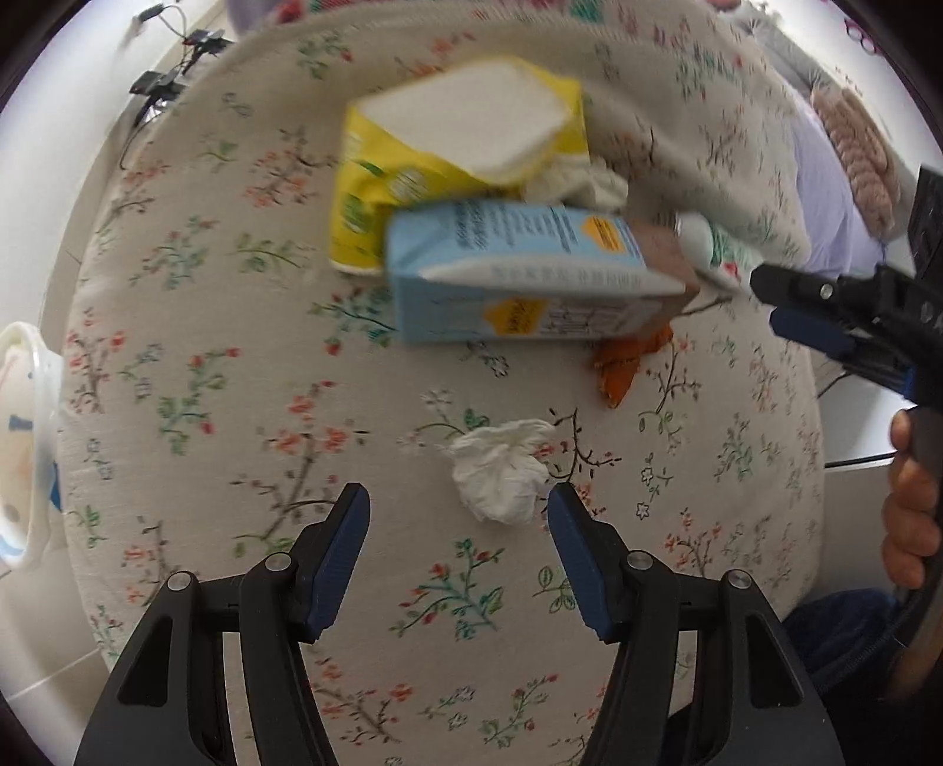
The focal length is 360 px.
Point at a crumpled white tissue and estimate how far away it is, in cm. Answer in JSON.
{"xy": [501, 468], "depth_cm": 14.2}
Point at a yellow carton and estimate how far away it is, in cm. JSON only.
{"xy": [448, 153], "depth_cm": 9.9}
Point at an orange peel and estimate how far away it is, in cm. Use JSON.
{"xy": [625, 365], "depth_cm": 17.3}
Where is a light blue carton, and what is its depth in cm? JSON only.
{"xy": [531, 277], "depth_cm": 11.6}
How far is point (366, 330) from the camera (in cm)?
15.5
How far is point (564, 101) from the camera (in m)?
0.107
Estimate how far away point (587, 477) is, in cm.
16.5
